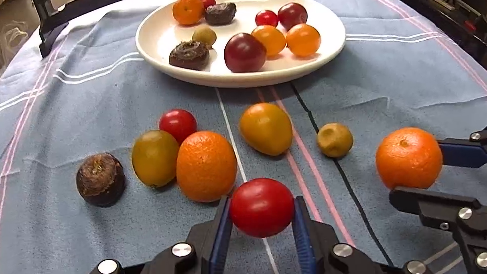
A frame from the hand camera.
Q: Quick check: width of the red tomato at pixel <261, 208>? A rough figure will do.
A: I'd estimate 3 centimeters.
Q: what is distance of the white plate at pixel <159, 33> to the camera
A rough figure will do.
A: I'd estimate 28 centimeters.
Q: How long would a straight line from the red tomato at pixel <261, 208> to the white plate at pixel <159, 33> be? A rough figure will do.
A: Approximately 28 centimeters.
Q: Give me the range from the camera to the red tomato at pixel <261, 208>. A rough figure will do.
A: Estimated at 10 centimeters.
